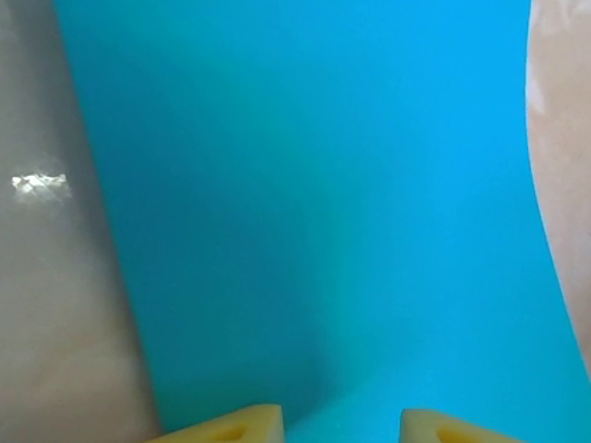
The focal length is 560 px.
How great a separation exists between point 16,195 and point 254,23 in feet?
0.136

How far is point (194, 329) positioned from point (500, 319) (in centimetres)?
7.8

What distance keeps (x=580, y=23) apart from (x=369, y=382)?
4.10 inches

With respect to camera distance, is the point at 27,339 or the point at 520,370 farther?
the point at 520,370

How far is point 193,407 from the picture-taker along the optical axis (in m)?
0.087

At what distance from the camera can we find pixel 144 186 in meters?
0.079

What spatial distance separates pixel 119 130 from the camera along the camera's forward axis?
3.02 inches

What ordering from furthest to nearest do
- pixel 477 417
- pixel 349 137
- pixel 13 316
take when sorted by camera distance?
1. pixel 477 417
2. pixel 349 137
3. pixel 13 316

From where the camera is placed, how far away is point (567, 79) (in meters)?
0.136

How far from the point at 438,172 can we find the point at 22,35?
3.02 inches

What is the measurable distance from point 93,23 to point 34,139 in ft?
0.054

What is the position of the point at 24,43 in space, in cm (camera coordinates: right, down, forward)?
(-3.3, -2.2, 7.1)

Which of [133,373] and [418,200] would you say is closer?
[133,373]

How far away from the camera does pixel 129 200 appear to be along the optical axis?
0.079 m

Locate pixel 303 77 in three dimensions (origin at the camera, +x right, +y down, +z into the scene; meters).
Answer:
(0.001, -0.023, 0.092)

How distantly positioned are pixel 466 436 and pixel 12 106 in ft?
0.241

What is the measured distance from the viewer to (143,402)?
84 millimetres

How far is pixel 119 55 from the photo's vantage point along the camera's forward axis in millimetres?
76

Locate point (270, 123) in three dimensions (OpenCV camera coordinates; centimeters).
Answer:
(-0.4, -1.5, 8.9)

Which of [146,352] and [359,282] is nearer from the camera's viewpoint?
[146,352]

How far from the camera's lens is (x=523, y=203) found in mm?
131

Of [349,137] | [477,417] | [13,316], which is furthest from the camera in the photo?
[477,417]

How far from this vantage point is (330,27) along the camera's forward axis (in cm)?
9.4
